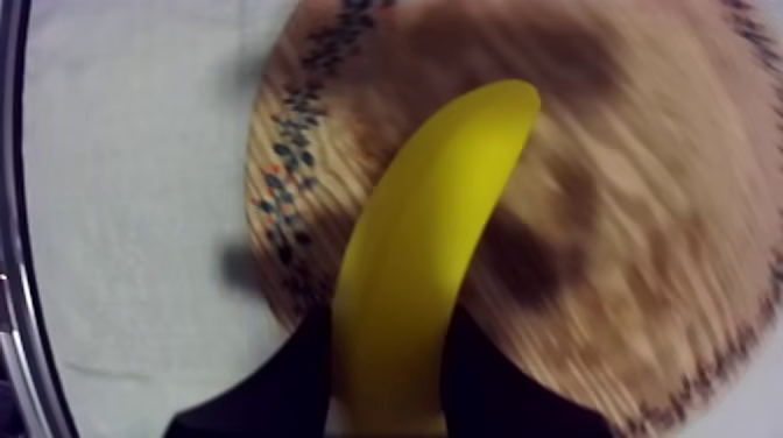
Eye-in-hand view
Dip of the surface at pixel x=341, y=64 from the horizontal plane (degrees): 7 degrees
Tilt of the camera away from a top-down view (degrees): 7 degrees
